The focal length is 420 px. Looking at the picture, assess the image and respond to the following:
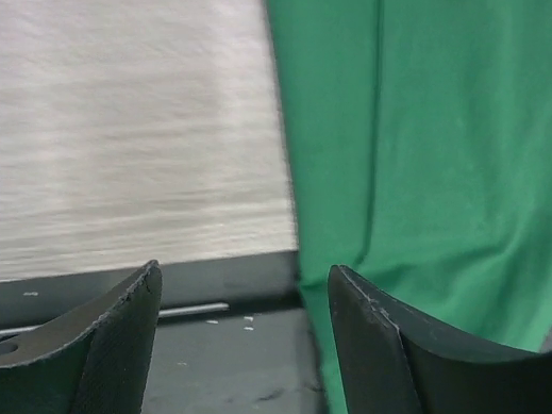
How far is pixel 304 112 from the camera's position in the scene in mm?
231

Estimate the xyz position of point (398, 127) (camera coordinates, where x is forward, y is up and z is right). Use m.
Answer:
(0.243, 0.045, 0.070)

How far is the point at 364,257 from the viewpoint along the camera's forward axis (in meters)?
0.26

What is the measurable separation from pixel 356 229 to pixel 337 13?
0.12 m

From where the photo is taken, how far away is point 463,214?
0.858 ft

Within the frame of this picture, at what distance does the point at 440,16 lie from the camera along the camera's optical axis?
0.739 feet

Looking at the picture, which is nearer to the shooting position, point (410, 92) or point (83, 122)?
point (83, 122)

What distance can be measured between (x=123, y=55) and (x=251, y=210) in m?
0.10

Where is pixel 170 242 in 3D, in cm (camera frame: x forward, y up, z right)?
(23.5, -2.0, -6.0)

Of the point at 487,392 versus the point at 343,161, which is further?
the point at 343,161

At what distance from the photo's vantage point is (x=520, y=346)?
0.871 feet

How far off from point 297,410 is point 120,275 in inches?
5.66

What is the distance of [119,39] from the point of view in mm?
209

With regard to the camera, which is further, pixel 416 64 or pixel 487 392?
pixel 416 64

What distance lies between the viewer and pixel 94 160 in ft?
0.72

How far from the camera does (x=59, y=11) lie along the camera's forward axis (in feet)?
0.66

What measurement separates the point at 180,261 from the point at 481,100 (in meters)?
0.20

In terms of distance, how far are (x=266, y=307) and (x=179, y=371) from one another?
6.7cm

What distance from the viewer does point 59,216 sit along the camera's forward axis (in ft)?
0.73

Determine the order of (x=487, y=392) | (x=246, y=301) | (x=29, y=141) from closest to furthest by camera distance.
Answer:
1. (x=487, y=392)
2. (x=29, y=141)
3. (x=246, y=301)

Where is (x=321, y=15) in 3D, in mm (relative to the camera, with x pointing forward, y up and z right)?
(218, 98, 23)

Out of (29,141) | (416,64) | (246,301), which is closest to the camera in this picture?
(29,141)

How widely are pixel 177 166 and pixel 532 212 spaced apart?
0.22 meters
